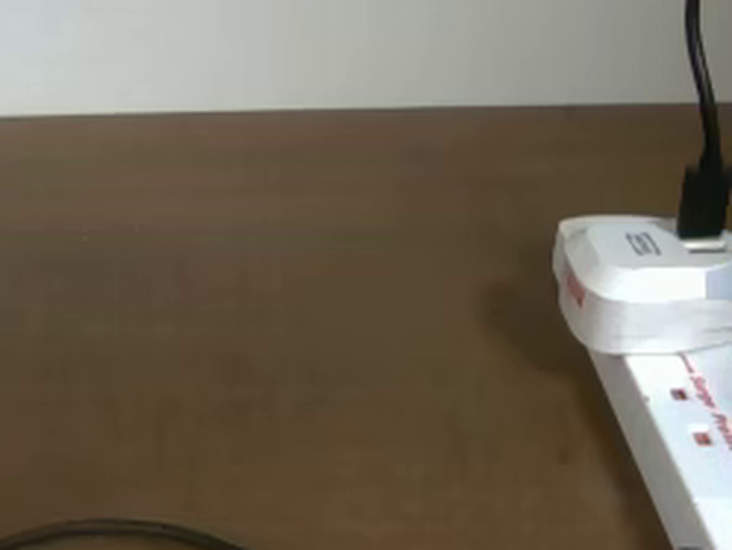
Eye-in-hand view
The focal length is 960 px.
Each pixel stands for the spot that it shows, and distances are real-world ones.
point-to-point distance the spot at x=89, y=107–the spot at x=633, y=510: 41.2 centimeters
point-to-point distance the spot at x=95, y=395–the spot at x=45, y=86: 28.8 centimeters
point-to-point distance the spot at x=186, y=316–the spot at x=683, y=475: 20.7 centimeters
